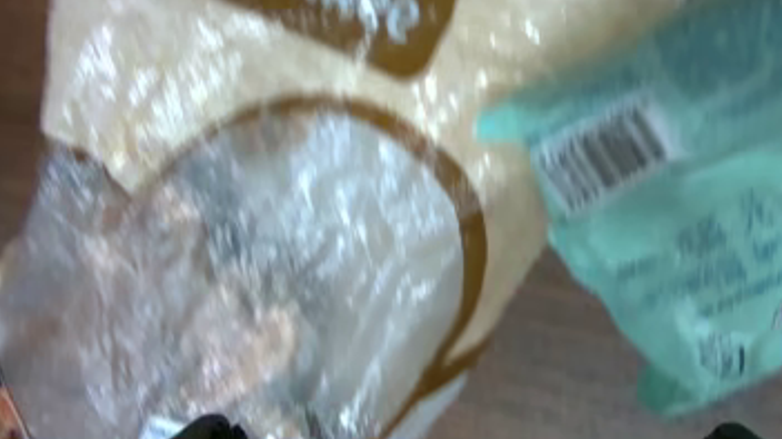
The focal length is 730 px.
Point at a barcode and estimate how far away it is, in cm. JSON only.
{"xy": [591, 161], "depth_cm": 14.9}
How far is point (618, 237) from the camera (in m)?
0.151
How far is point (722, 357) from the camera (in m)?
0.148
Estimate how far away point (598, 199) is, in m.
0.151
